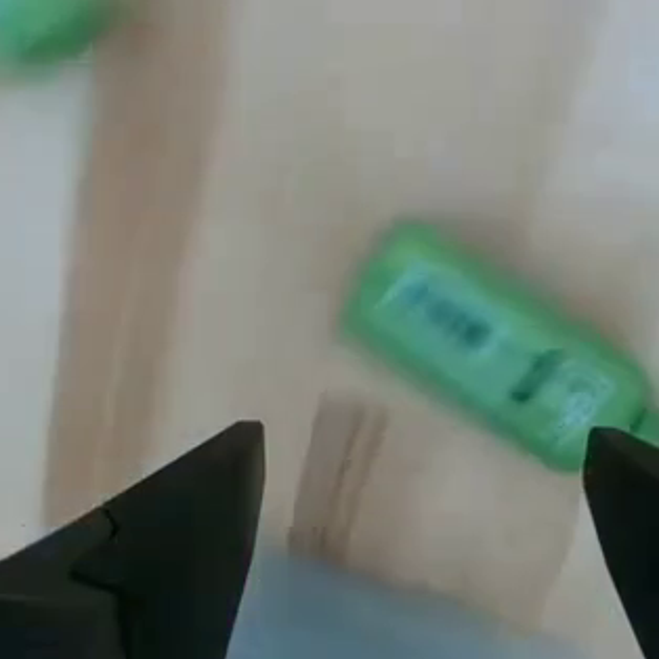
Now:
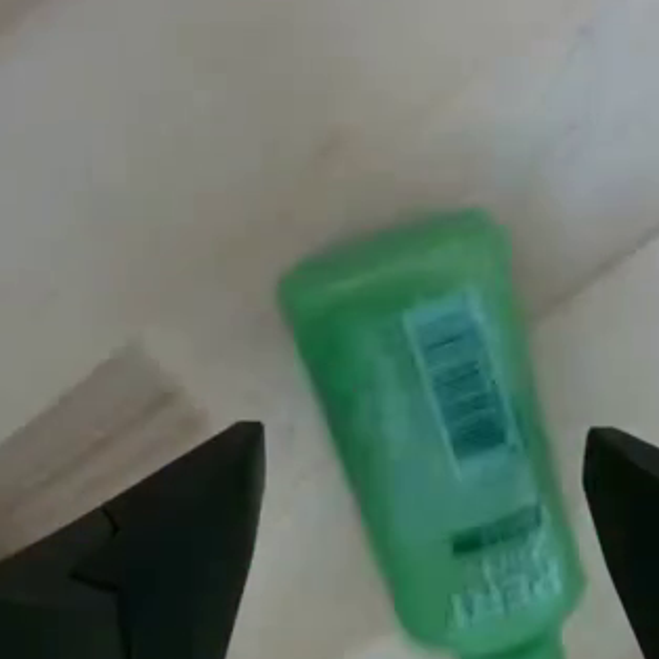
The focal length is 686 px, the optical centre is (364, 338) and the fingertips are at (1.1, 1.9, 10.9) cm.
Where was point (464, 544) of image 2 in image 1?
[521, 396]
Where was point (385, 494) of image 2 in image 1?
[457, 386]
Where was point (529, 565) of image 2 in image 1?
[579, 383]
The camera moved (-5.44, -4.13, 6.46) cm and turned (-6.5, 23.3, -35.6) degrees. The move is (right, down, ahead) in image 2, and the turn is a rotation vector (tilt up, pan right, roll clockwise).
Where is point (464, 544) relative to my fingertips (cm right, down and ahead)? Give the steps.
In image 1: (521, 396)
Lens distortion: small
With the camera's turn undone = (521, 396) rotated by (6.5, -23.3, 35.6) degrees = (216, 317)
Shift in x = 216 − 464 = -248 px
Pixels from centre = 216 − 364 = -148 px
Depth = (focal length × move right − pixels from centre × move ahead) / shift = (686 × (-5.44) − (-148) × 6.46) / (-248) = (-3731.84 − (-956.08)) / (-248) = -2775.76 / (-248) = 11.2 cm
Right of the camera = (x − centre x) × depth / focal length = (464 − 364) × 11.2 / 686 = 1.6 cm
Down from the camera = (y − centre y) × depth / focal length = (544 − 338) × 11.2 / 686 = 3.4 cm
Offset = (right, down, depth) − fingertips = (1.6, 3.4, 11.2) − (1.1, 1.9, 10.9) = (0.5, 1.5, 0.3) cm
Between the fingers? maybe
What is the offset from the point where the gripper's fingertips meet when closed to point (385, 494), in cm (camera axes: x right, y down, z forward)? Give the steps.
In image 1: (457, 386)
Lens distortion: small
With the camera's turn undone = (457, 386) rotated by (6.5, -23.3, 35.6) degrees = (168, 272)
Shift in y = 272 − 494 = -222 px
Pixels from centre = 272 − 338 = -66 px
Depth = (focal length × move down − pixels from centre × move ahead) / shift = (686 × (-4.13) − (-66) × 6.46) / (-222) = (-2833.18 − (-426.36)) / (-222) = -2406.82 / (-222) = 10.8 cm
Right of the camera = (x − centre x) × depth / focal length = (385 − 364) × 10.8 / 686 = 0.3 cm
Down from the camera = (y − centre y) × depth / focal length = (494 − 338) × 10.8 / 686 = 2.5 cm
Offset = (right, down, depth) − fingertips = (0.3, 2.5, 10.8) − (1.1, 1.9, 10.9) = (-0.8, 0.6, -0.1) cm
Between the fingers? yes
